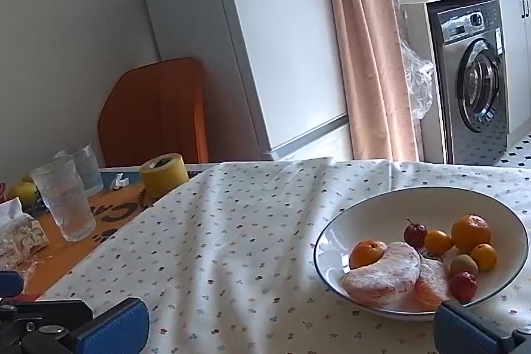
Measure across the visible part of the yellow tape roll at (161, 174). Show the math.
Real span ≈ 7.7 cm
Edge pixels: (144, 183), (185, 167)
Span in pixels = √((185 - 144)² + (183 - 167)²) = 44 px
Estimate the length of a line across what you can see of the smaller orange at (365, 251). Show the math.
Real span ≈ 3.7 cm
Edge pixels: (348, 257), (387, 246)
Span in pixels = √((387 - 348)² + (257 - 246)²) = 41 px
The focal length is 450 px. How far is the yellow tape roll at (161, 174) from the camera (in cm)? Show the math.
Depth = focal length · real span / span in pixels = 450 · 7.7 / 44 = 78.8 cm
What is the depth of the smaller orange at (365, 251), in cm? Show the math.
Depth = focal length · real span / span in pixels = 450 · 3.7 / 41 = 40.6 cm
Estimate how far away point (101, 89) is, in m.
1.42
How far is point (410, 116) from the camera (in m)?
1.48
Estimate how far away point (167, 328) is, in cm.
41.8
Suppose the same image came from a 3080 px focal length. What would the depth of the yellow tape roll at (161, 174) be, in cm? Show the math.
Depth = focal length · real span / span in pixels = 3080 · 7.7 / 44 = 539.0 cm
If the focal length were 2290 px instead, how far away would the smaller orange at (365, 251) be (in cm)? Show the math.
Depth = focal length · real span / span in pixels = 2290 · 3.7 / 41 = 206.7 cm
